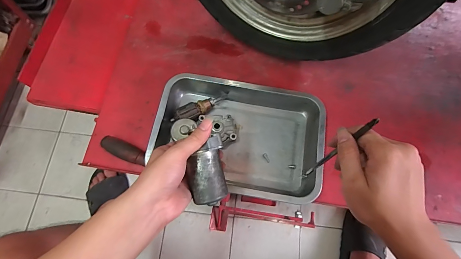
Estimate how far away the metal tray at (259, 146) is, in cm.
50.0
